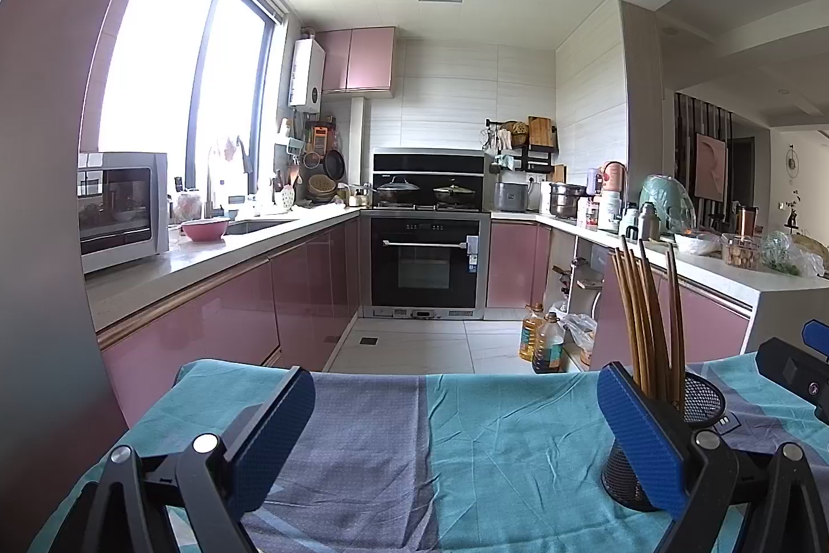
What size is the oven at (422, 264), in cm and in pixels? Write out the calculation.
Real span ≈ 88.3 cm
Edge pixels: (362, 263), (487, 266)
Span in the image = √((487 - 362)² + (266 - 263)²) = 125 px
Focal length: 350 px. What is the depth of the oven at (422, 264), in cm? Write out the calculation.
Distance from the camera = focal length × real span / span in the image = 350 × 88.3 / 125 = 247.2 cm
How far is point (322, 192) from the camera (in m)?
2.600
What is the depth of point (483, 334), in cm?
234.1
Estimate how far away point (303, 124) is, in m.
2.374
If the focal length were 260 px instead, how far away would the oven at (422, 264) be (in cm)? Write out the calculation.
Distance from the camera = focal length × real span / span in the image = 260 × 88.3 / 125 = 183.7 cm
